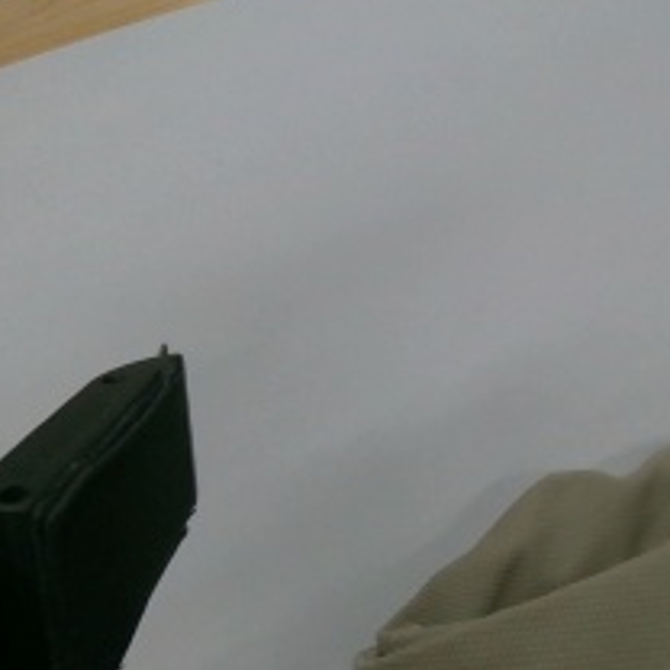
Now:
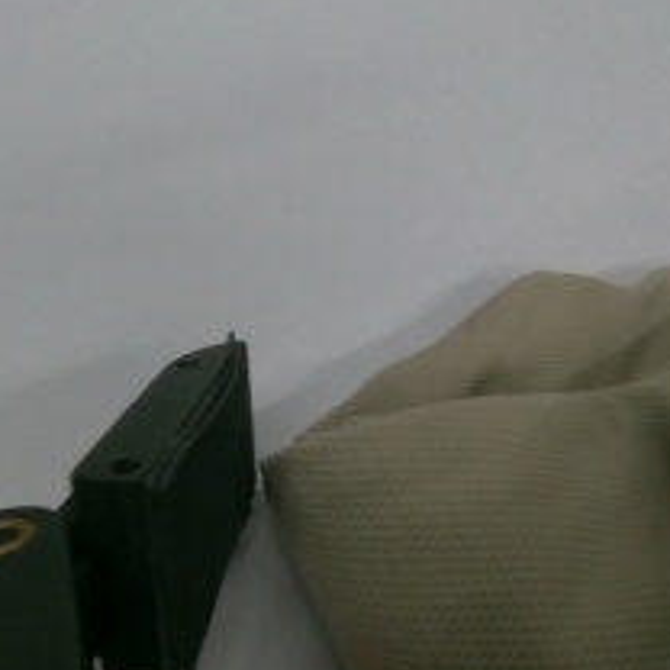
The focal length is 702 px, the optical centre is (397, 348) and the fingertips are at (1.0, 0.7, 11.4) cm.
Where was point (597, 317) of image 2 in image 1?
[609, 505]
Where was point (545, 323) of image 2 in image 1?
[563, 518]
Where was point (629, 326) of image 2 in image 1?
[638, 509]
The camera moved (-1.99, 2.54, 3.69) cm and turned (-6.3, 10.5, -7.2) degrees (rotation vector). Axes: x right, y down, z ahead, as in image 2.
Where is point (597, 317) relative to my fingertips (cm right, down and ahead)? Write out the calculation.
Match in image 1: (609, 505)
Lens distortion: small
Without the rotation = (609, 505) rotated by (6.3, -10.5, 7.2) degrees = (457, 438)
Parallax in x = 457 - 597 = -140 px
Pixels from centre = 457 - 397 = 60 px
Depth = (focal length · move right - pixels from centre · move ahead) / parallax = (702 · (-1.99) - 60 · 3.69) / (-140) = (-1396.98 - 221.4) / (-140) = -1618.38 / (-140) = 11.6 cm
Right of the camera = (x - centre x) · depth / focal length = (597 - 397) · 11.6 / 702 = 3.3 cm
Down from the camera = (y - centre y) · depth / focal length = (317 - 348) · 11.6 / 702 = -0.5 cm
Offset = (right, down, depth) - fingertips = (3.3, -0.5, 11.6) - (1.0, 0.7, 11.4) = (2.3, -1.2, 0.2) cm
Between the fingers? maybe
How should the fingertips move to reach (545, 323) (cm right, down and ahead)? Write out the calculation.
Match in image 1: (563, 518)
Lens distortion: small
Without the rotation = (563, 518) rotated by (6.3, -10.5, 7.2) degrees = (413, 446)
Parallax in x = 413 - 545 = -132 px
Pixels from centre = 413 - 397 = 16 px
Depth = (focal length · move right - pixels from centre · move ahead) / parallax = (702 · (-1.99) - 16 · 3.69) / (-132) = (-1396.98 - 59.04) / (-132) = -1456.02 / (-132) = 11.0 cm
Right of the camera = (x - centre x) · depth / focal length = (545 - 397) · 11.0 / 702 = 2.3 cm
Down from the camera = (y - centre y) · depth / focal length = (323 - 348) · 11.0 / 702 = -0.4 cm
Offset = (right, down, depth) - fingertips = (2.3, -0.4, 11.0) - (1.0, 0.7, 11.4) = (1.3, -1.1, -0.4) cm
Between the fingers? maybe
